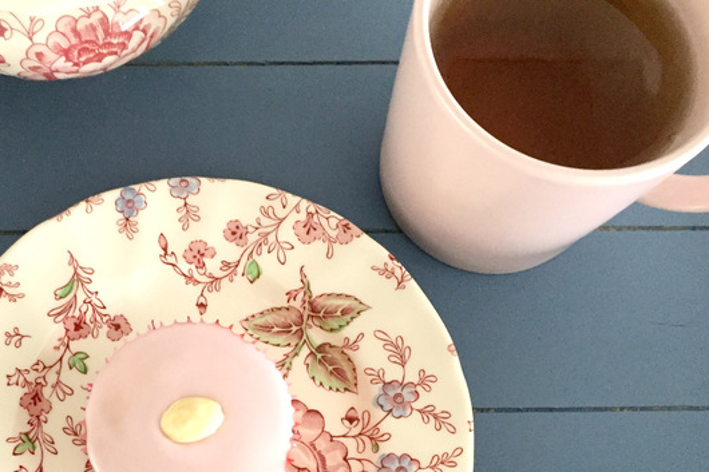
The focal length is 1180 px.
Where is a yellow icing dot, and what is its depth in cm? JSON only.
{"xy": [191, 419], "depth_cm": 36.6}
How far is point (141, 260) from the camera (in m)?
0.410
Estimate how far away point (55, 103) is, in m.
0.443
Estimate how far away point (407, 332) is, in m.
0.397
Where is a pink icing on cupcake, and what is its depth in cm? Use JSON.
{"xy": [206, 459], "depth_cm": 37.2}
